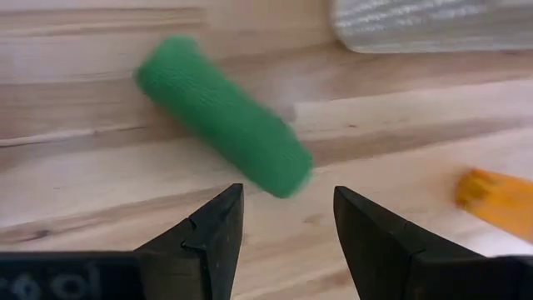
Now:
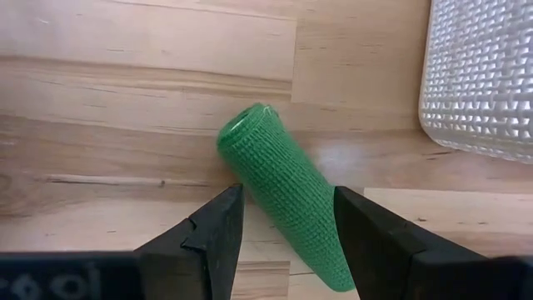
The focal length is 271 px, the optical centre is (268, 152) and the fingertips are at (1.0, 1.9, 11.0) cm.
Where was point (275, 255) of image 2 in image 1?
[221, 179]
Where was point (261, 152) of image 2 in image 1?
[190, 88]
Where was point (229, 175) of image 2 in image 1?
[163, 113]
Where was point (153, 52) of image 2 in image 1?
out of view
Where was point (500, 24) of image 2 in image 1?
out of view
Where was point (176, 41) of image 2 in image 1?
out of view
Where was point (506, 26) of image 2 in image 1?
out of view
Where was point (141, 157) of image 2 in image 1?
[68, 109]
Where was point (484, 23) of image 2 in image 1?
out of view
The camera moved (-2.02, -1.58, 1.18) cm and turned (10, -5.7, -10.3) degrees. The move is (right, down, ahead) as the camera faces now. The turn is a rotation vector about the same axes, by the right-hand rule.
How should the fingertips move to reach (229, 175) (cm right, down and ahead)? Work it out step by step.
In image 1: (163, 113)
Lens distortion: small
Without the rotation = (163, 113) rotated by (-10, 5.7, 10.3) degrees = (198, 146)
Shift in x = 198 - 229 = -31 px
Pixels from centre = 198 - 268 = -70 px
Depth = (focal length * move right - pixels from centre * move ahead) / shift = (271 * (-2.02) - (-70) * 1.18) / (-31) = (-547.42 - (-82.6)) / (-31) = -464.82 / (-31) = 15.0 cm
Right of the camera = (x - centre x) * depth / focal length = (229 - 268) * 15.0 / 271 = -2.2 cm
Down from the camera = (y - centre y) * depth / focal length = (175 - 152) * 15.0 / 271 = 1.3 cm
Offset = (right, down, depth) - fingertips = (-2.2, 1.3, 15.0) - (1.0, 1.9, 11.0) = (-3.2, -0.6, 4.0) cm
If I closed now, would that point be between the fingertips? no
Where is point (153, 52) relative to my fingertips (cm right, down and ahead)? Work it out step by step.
In image 1: out of view, so can't triangulate
Estimated depth ~ 13.1 cm
Right of the camera = (x - centre x) * depth / focal length = (153 - 268) * 13.1 / 271 = -5.6 cm
Down from the camera = (y - centre y) * depth / focal length = (52 - 152) * 13.1 / 271 = -4.8 cm
Offset = (right, down, depth) - fingertips = (-5.6, -4.8, 13.1) - (1.0, 1.9, 11.0) = (-6.6, -6.7, 2.1) cm
If I closed now, would that point be between the fingertips? no
